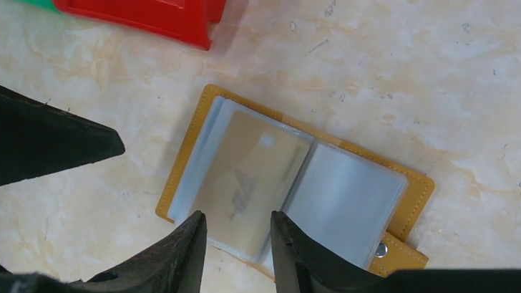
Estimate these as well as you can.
Tell me if the tool tip is pointed at the card holder @ (345, 197) with no more than 1 inch of miss. Format: JSON
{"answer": false}

How far forward is the card holder @ (345, 197), measured from the fingertips along where the gripper points, in inches? Format: JSON
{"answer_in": 1.1}

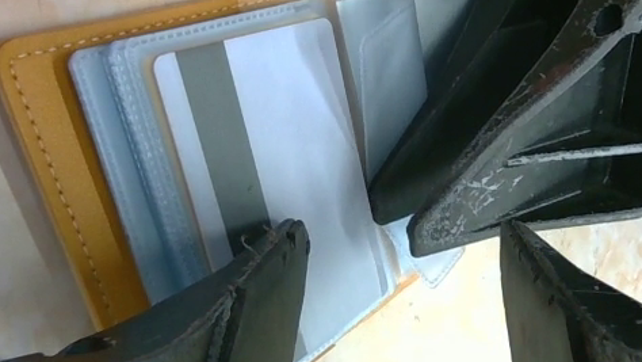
Tell me if the tool tip is pointed at the whitish credit card @ (270, 140) with no more than 1.9 inches of miss. Format: JSON
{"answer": true}

How far forward is the whitish credit card @ (270, 140), measured from the fingertips along where the gripper points, in inches? Format: JSON
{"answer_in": 0.7}

